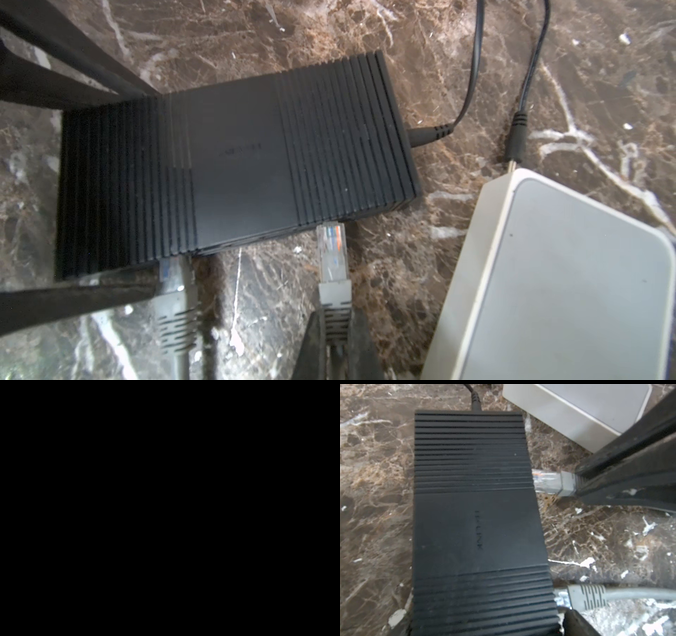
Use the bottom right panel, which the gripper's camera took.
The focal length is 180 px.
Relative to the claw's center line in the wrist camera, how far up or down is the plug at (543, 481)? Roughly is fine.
5 cm up
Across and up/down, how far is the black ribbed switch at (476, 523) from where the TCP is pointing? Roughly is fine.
1 cm to the left, 4 cm up
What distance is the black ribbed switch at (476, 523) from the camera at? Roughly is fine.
about 9 cm
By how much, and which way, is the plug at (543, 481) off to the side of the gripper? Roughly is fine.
3 cm to the right
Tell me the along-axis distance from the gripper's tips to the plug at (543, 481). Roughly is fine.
about 5 cm
